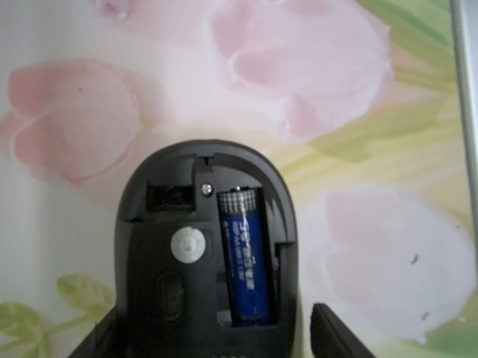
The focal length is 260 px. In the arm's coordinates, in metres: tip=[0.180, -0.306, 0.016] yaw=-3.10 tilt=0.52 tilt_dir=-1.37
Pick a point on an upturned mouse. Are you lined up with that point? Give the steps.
Upturned mouse: at (166, 259)
Spot straight below the gripper: (219, 319)
Offset right in the image: about -0.014 m
Offset up in the image: about 0.025 m
Image right, in the arm's axes = (cos(yaw), sin(yaw)) = (cos(-3.10), sin(-3.10)) = (-0.999, -0.042)
Image up, in the arm's axes = (-sin(yaw), cos(yaw)) = (0.042, -0.999)
Move = offset right * image right + offset up * image up = -0.014 * (-0.999, -0.042) + 0.025 * (0.042, -0.999) = (0.015, -0.024) m
New position = tip + move = (0.180, -0.306) + (0.015, -0.024) = (0.195, -0.330) m
Length of the move = sqrt(0.015^2 + (-0.024)^2) = 0.028 m
Lined up (within 0.02 m)? 0.028 >= 0.02, so no
